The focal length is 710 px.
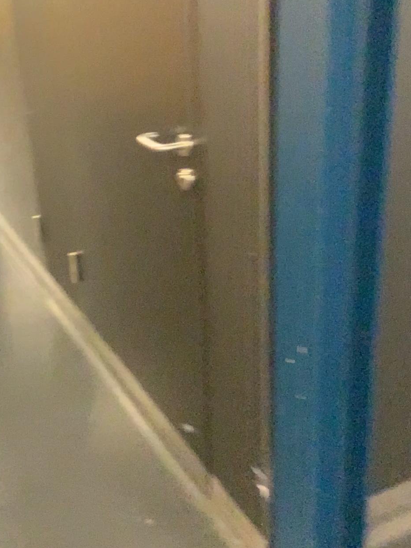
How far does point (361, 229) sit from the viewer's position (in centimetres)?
146

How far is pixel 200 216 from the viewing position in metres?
1.69

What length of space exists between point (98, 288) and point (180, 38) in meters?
1.21

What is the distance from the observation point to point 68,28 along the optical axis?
7.46ft

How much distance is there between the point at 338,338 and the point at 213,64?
636 millimetres

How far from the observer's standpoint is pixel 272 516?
170 cm

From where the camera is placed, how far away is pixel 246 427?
1.73 meters

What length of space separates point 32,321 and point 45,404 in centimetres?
65

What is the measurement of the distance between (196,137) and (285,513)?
2.89 ft

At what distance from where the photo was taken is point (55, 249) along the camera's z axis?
3052mm

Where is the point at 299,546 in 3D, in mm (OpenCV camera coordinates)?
(211, 613, 1644)

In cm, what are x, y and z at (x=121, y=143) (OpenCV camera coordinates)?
(-25, -39, 207)

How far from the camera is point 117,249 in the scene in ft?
7.52

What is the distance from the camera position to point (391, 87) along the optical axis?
143cm

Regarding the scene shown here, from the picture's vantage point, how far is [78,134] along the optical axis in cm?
242

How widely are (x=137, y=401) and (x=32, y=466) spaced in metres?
0.43

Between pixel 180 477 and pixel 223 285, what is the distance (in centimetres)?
74

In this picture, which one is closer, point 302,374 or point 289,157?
point 289,157

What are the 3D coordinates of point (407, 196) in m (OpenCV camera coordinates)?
(0.45, -0.17, 1.58)
